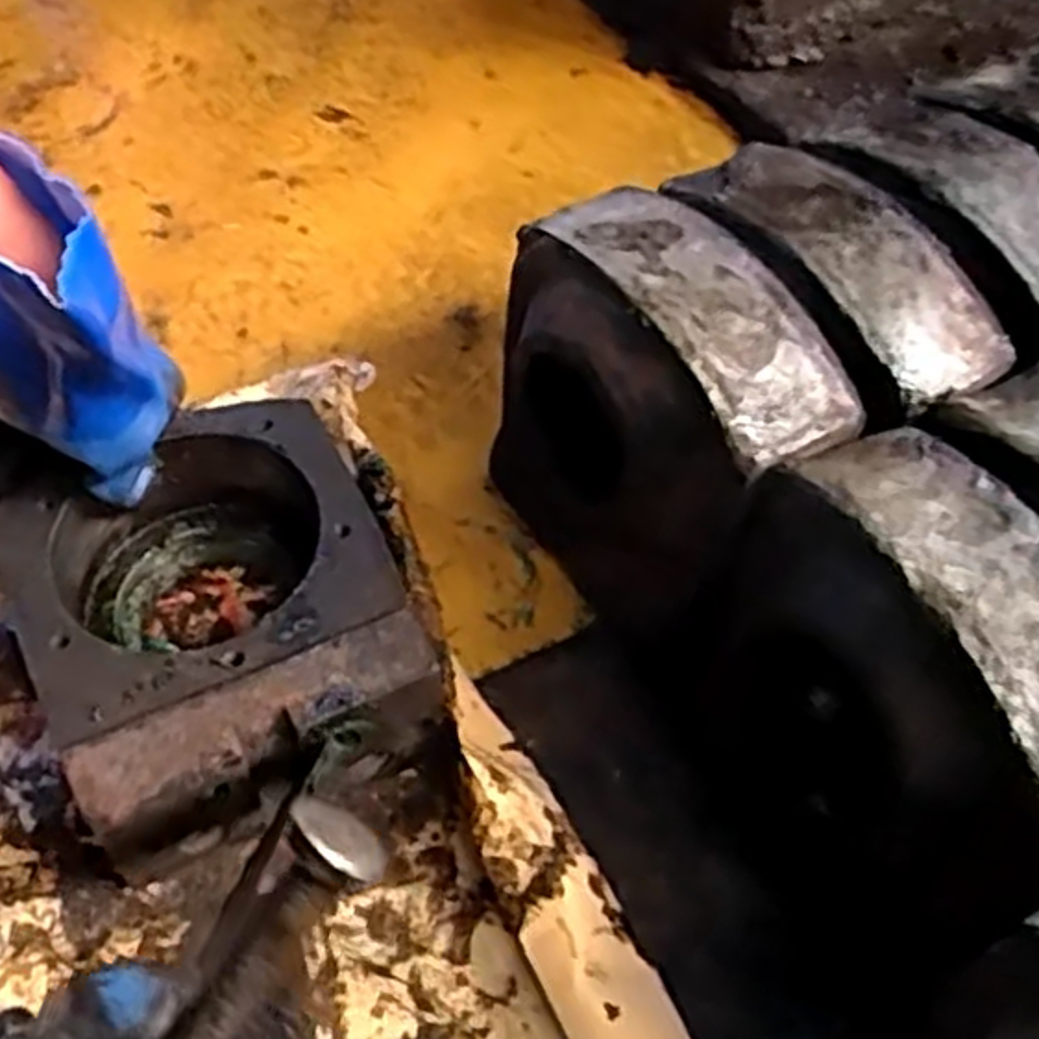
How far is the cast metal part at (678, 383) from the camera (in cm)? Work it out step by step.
Opposite edges: (520, 231), (760, 474)
Actual span ~ 15.3 cm
Apparent span = sqrt((760 - 520)**2 + (474 - 231)**2) = 342 px
Focal length ~ 1130 px
Depth = focal length * actual span / apparent span = 1130 * 15.3 / 342 = 50.6 cm
